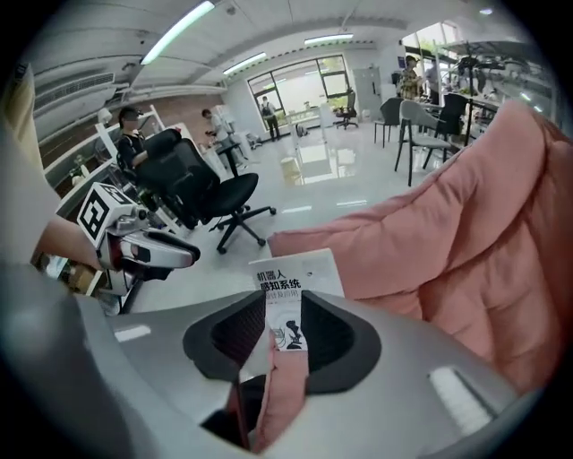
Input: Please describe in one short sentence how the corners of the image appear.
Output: The corners of the image are dark, as is typical of a wide-angle fisheye lens.
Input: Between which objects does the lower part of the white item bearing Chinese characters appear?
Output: Between the two black gripper jaws
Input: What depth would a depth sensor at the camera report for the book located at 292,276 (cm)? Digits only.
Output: 26.9
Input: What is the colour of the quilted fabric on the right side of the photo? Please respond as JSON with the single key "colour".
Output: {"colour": "pink"}
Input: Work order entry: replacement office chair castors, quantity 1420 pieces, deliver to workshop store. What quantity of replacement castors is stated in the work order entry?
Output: 1420 pieces
